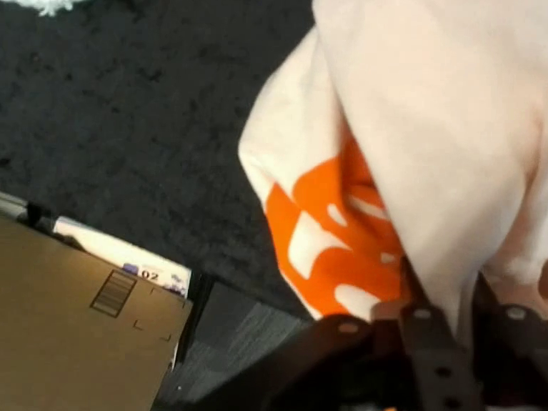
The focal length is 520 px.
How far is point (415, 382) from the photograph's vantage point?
9.1cm

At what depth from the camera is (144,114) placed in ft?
0.854

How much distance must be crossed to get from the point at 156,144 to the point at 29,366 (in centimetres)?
48.8

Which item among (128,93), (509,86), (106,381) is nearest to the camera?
(509,86)

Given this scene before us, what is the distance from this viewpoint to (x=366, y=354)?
4.56 inches

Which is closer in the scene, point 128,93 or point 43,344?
point 128,93

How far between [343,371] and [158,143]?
0.604 ft

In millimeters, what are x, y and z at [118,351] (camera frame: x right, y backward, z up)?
(-201, -715, -191)

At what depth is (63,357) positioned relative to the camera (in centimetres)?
67.3

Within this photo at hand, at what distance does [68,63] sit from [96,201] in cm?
7.6

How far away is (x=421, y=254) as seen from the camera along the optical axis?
0.136m

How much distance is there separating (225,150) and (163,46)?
5.5cm

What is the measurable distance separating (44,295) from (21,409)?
16.9 cm

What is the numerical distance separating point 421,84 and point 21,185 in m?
0.236

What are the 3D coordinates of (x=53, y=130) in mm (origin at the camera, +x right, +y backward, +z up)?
(-106, -275, 36)

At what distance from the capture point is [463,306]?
0.448 feet

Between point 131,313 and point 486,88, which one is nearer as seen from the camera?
point 486,88

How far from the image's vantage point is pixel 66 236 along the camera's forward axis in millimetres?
827

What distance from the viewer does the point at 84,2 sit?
235 mm

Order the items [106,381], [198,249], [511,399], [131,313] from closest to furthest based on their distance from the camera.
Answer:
1. [511,399]
2. [198,249]
3. [106,381]
4. [131,313]

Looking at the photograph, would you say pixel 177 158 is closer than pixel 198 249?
Yes

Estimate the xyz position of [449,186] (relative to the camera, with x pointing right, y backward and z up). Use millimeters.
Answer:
(46, -134, 5)

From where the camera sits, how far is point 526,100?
130mm
